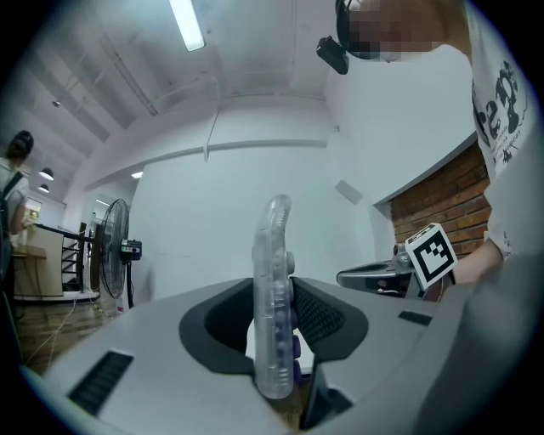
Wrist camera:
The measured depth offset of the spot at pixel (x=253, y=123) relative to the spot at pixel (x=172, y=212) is 0.200 meters.
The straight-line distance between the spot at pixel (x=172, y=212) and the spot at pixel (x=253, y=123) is 1.302 meters.
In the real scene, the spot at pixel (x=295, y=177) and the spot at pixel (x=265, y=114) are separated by 0.960 meters, point to point.
